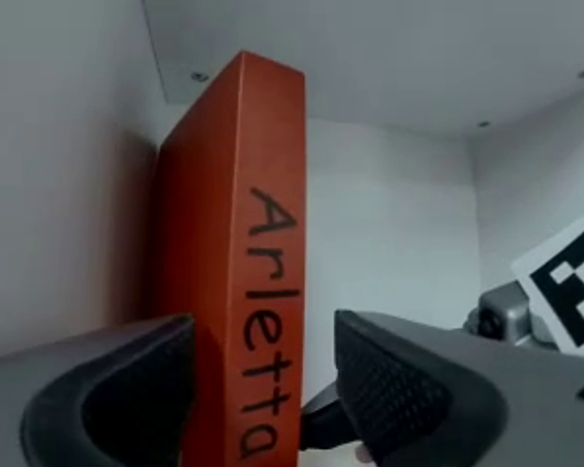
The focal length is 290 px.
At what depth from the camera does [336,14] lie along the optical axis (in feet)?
0.48

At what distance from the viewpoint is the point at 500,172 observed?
1.035 ft

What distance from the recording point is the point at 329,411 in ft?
0.51

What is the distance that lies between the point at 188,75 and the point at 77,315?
197mm

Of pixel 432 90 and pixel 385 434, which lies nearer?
pixel 385 434

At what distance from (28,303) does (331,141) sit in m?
0.29

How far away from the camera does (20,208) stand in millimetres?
60

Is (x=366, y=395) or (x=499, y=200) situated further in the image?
(x=499, y=200)

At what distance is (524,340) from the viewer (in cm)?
11.3

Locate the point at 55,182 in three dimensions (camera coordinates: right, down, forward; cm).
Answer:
(-7.5, -1.4, 7.6)

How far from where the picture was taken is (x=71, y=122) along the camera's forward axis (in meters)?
0.08

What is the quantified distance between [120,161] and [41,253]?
7.9 cm

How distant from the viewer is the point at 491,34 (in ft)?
0.50

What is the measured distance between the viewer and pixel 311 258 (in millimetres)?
295

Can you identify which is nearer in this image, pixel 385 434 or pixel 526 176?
pixel 385 434

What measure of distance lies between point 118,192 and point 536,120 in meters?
0.40

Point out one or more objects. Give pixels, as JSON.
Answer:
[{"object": "book", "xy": [243, 274]}]

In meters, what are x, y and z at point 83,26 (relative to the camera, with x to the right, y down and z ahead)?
(-0.072, -0.068, 0.070)
